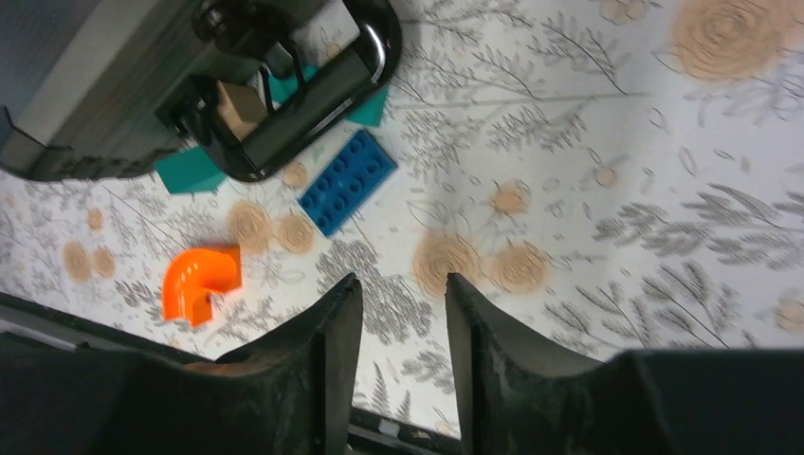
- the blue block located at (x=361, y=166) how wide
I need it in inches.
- About 1.2 in across.
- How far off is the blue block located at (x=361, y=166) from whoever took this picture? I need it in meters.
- 0.240 m.
